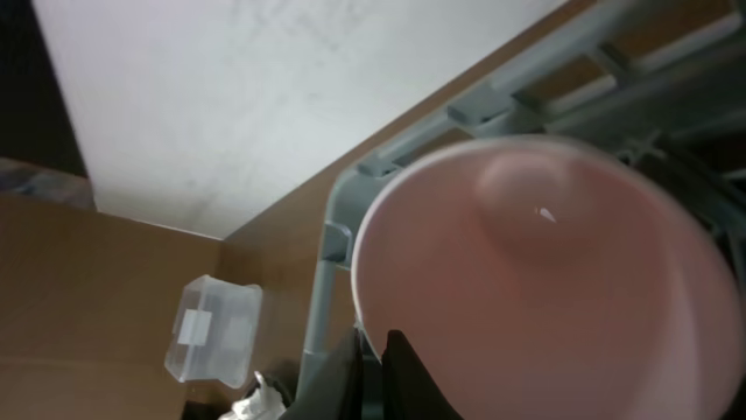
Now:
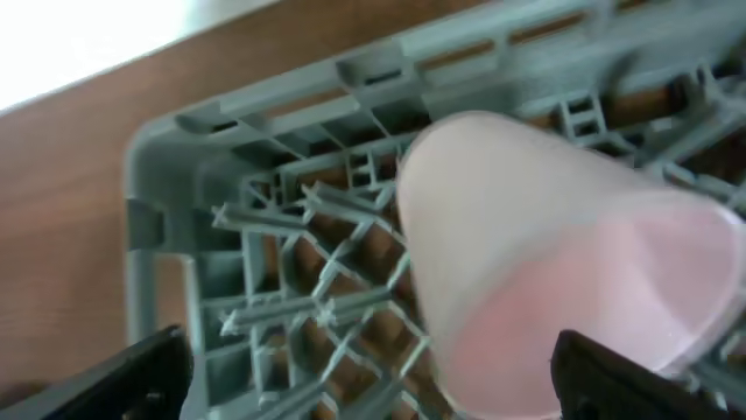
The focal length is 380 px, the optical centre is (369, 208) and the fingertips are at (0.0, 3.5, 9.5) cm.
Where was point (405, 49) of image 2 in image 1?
[493, 83]
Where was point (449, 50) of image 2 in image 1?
[539, 76]
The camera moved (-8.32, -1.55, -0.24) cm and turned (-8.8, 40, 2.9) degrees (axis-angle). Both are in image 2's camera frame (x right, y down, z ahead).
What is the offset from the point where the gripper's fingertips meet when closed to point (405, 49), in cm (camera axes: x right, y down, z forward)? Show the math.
In image 1: (493, 83)
Lens distortion: small
Corrected for the turn = (493, 83) rotated by (8.8, -40, -2.9) degrees = (205, 8)
Disparity in x = 205 - 405 = -200 px
Pixels from centre = 205 - 369 = -164 px
Depth = (focal length × move right - pixels from centre × move ahead) / disparity = (380 × (-8.32) - (-164) × (-0.24)) / (-200) = (-3161.6 - 39.36) / (-200) = -3200.96 / (-200) = 16.0 cm
Right of the camera = (x - centre x) × depth / focal length = (405 - 369) × 16.0 / 380 = 1.5 cm
Down from the camera = (y - centre y) × depth / focal length = (49 - 208) × 16.0 / 380 = -6.7 cm
Offset = (right, down, depth) - fingertips = (1.5, -6.7, 16.0) - (0.0, 3.5, 9.5) = (1.5, -10.2, 6.5) cm
Would the fingertips close on that exact spot? no
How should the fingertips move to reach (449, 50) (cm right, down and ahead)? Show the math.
In image 1: (539, 76)
Lens distortion: small
Corrected for the turn = (539, 76) rotated by (8.8, -40, -2.9) degrees = (253, 11)
Disparity in x = 253 - 449 = -196 px
Pixels from centre = 253 - 369 = -116 px
Depth = (focal length × move right - pixels from centre × move ahead) / disparity = (380 × (-8.32) - (-116) × (-0.24)) / (-196) = (-3161.6 - 27.84) / (-196) = -3189.44 / (-196) = 16.3 cm
Right of the camera = (x - centre x) × depth / focal length = (449 - 369) × 16.3 / 380 = 3.4 cm
Down from the camera = (y - centre y) × depth / focal length = (50 - 208) × 16.3 / 380 = -6.8 cm
Offset = (right, down, depth) - fingertips = (3.4, -6.8, 16.3) - (0.0, 3.5, 9.5) = (3.4, -10.3, 6.8) cm
Would the fingertips close on that exact spot? no
